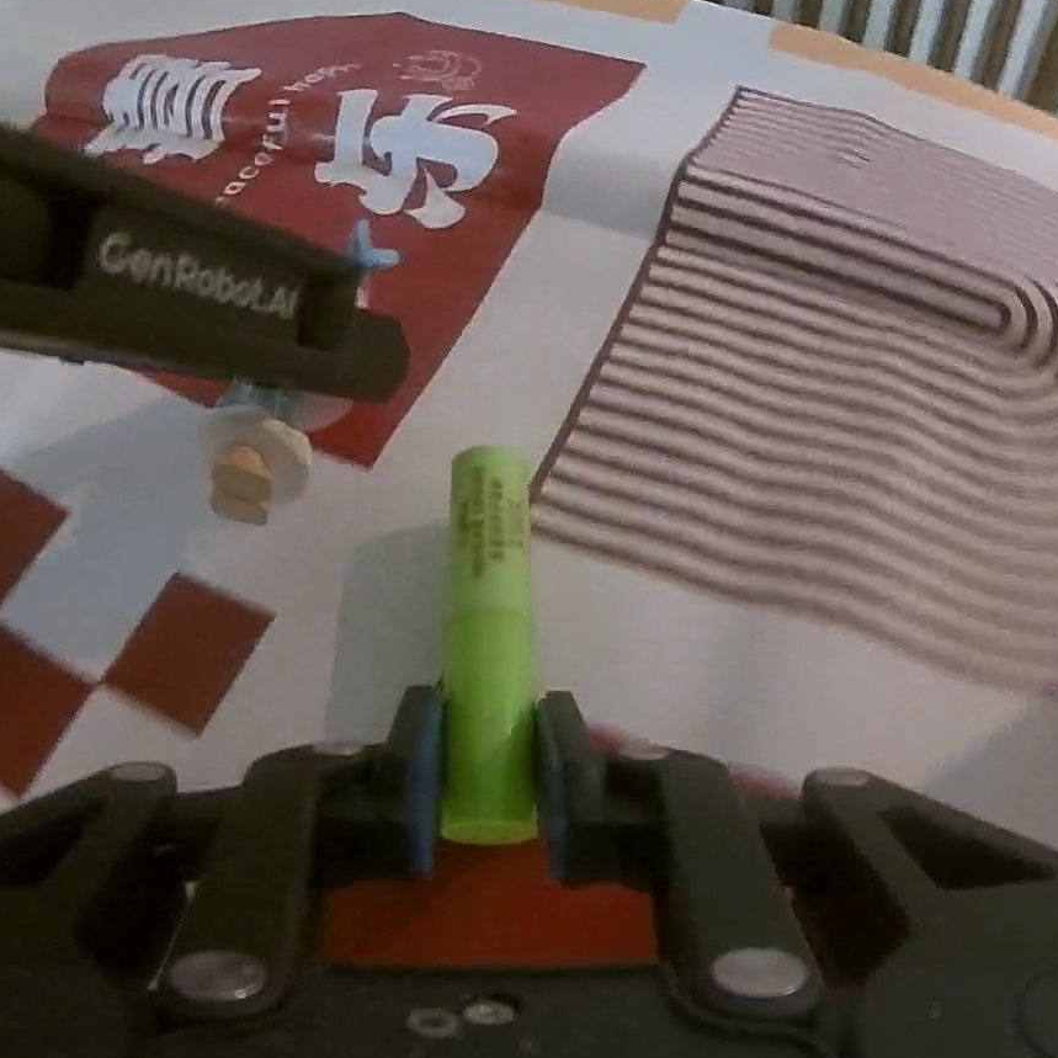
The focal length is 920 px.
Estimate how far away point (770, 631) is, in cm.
19.0
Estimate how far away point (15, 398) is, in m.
0.234
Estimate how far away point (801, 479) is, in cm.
21.1
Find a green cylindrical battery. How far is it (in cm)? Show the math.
Position in the image: (488, 631)
Endpoints: (442, 646), (532, 646)
Size in pixels = 532 - 442 = 90 px
Actual size ≈ 1.4 cm
Distance from the camera = focal length * actual size / size in pixels = 920 * 1.4 / 90 = 14.3 cm
